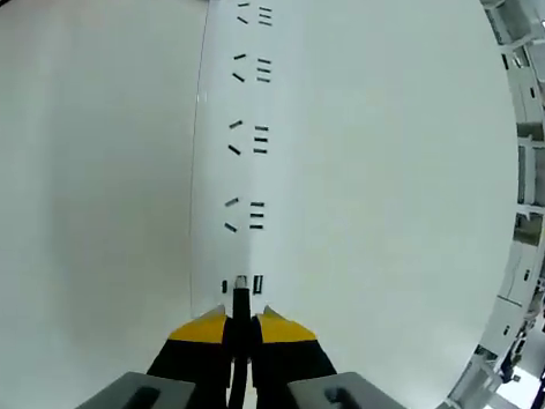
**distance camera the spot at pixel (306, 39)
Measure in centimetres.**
13.0 centimetres.

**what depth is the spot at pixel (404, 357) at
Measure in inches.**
8.5 inches.

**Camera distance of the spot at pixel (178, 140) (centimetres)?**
11.5 centimetres.

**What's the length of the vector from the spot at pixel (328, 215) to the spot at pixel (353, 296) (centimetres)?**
6.9 centimetres.

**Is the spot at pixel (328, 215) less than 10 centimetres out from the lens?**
Nope.

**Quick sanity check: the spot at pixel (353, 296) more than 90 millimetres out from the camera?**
Yep.

